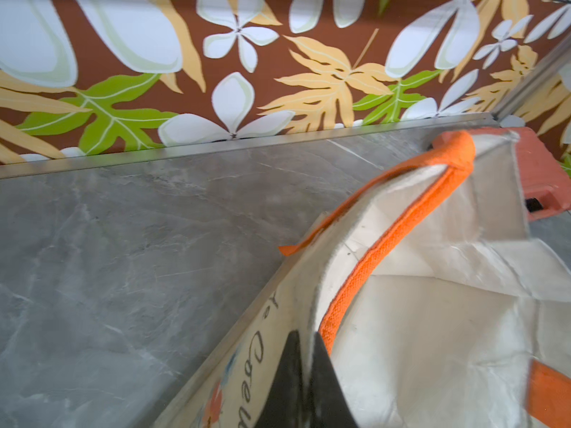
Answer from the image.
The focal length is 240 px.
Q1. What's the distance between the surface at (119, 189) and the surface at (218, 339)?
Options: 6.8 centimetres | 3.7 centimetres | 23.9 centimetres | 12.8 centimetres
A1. 23.9 centimetres

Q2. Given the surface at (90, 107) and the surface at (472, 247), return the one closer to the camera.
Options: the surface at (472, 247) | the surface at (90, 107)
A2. the surface at (472, 247)

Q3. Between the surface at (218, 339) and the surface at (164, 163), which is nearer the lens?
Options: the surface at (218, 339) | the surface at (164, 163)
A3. the surface at (218, 339)

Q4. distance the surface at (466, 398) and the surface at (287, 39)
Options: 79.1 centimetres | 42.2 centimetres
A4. 42.2 centimetres

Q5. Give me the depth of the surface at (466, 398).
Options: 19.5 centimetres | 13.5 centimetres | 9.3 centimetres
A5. 19.5 centimetres

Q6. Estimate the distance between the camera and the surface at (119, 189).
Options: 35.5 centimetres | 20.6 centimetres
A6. 35.5 centimetres

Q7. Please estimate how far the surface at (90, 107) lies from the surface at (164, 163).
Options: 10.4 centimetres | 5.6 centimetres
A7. 10.4 centimetres

